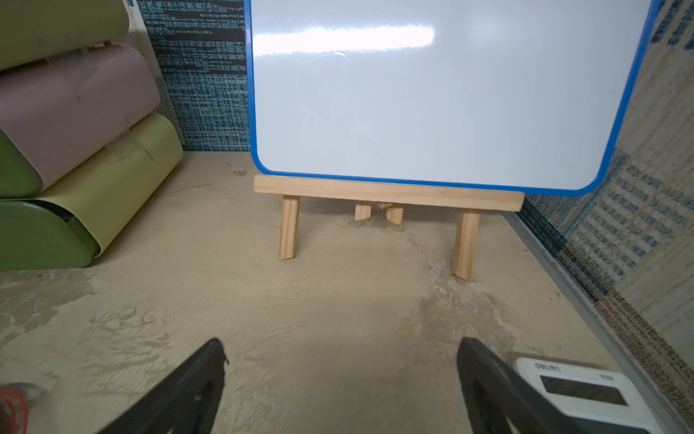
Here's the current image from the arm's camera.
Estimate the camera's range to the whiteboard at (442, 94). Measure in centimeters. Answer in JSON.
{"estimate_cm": 19.5}
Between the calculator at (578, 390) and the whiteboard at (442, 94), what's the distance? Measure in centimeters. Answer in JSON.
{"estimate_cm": 22.4}
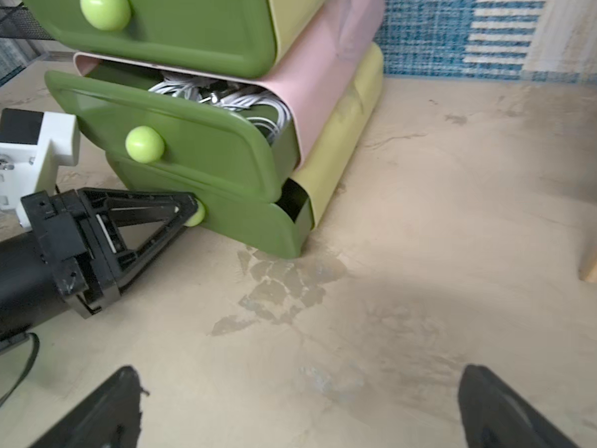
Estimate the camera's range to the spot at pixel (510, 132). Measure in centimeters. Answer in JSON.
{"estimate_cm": 34.2}
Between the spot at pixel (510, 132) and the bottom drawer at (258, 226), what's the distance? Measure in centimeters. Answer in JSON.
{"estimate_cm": 27.8}
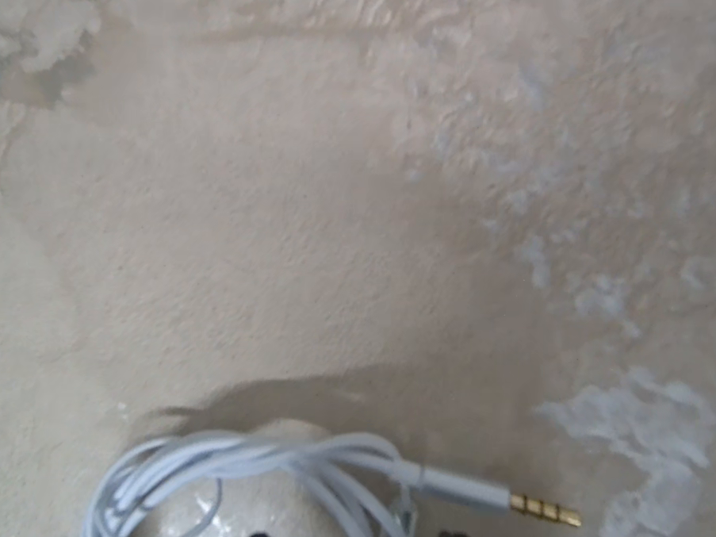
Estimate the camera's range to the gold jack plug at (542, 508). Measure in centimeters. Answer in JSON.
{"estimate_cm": 10.7}
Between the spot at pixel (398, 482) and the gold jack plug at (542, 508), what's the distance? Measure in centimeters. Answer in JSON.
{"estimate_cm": 2.9}
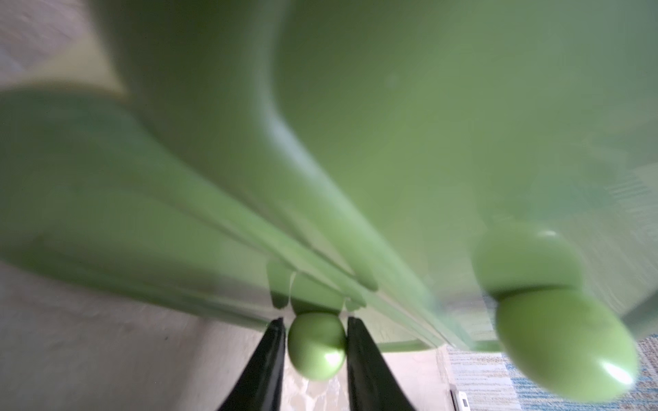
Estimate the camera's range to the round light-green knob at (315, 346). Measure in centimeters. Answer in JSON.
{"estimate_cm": 8.5}
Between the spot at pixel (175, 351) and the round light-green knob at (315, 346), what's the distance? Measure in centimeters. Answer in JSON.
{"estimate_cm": 5.1}
